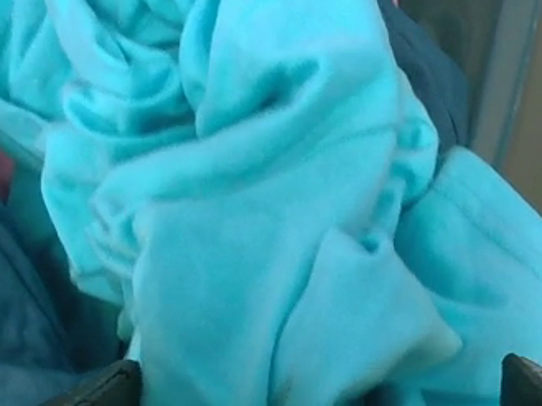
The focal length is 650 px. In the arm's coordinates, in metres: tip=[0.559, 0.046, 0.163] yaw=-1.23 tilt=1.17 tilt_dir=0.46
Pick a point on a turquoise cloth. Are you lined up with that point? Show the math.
Turquoise cloth: at (178, 63)
Spot straight below the gripper: (320, 374)
Error right in the image ≈ -0.045 m
Error up in the image ≈ 0.094 m
Image right, in the arm's axes = (cos(yaw), sin(yaw)) = (cos(-1.23), sin(-1.23)) = (0.334, -0.942)
Image up, in the arm's axes = (-sin(yaw), cos(yaw)) = (0.942, 0.334)
Move = error right × image right + error up × image up = -0.045 × (0.334, -0.942) + 0.094 × (0.942, 0.334) = (0.074, 0.074) m
New position = tip + move = (0.559, 0.046) + (0.074, 0.074) = (0.633, 0.120) m
Length of the move = √(0.074² + 0.074²) = 0.105 m
Lined up (within 0.02 m)? 0.105 ≥ 0.02, so no
